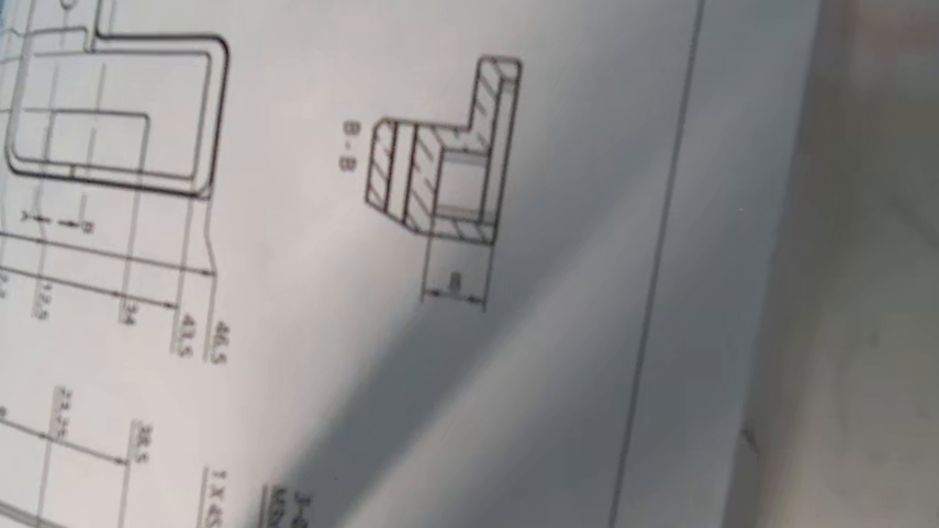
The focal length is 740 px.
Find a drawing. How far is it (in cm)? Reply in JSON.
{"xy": [438, 169], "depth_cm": 10.3}
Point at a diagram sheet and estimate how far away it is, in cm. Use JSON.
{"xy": [321, 444], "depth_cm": 10.8}
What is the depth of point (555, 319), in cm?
9.8
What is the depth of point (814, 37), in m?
0.086
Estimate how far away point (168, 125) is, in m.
0.121
